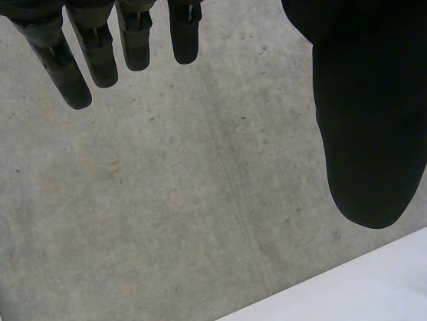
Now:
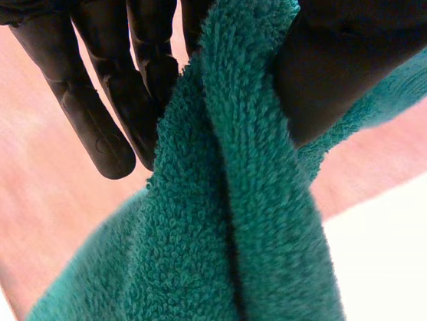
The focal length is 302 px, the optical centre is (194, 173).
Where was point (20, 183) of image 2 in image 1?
[30, 215]
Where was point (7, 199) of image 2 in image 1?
[16, 230]
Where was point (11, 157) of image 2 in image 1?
[24, 189]
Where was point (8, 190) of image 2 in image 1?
[17, 222]
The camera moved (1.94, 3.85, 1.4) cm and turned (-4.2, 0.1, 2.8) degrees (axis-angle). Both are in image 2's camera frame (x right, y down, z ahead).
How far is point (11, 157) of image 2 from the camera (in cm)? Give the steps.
Match in image 1: (24, 189)
Lens distortion: small
With the camera's turn undone = (24, 189) rotated by (4.2, -0.1, -2.8) degrees = (24, 175)
Parallax in y = 175 − 157 = 18 px
Pixels from centre = 175 − 173 = 2 px
Depth = (focal length × move down − pixels from centre × move ahead) / parallax = (302 × 3.85 − 2 × 1.4) / 18 = (1162.7 − 2.8) / 18 = 1159.9 / 18 = 64.4 cm
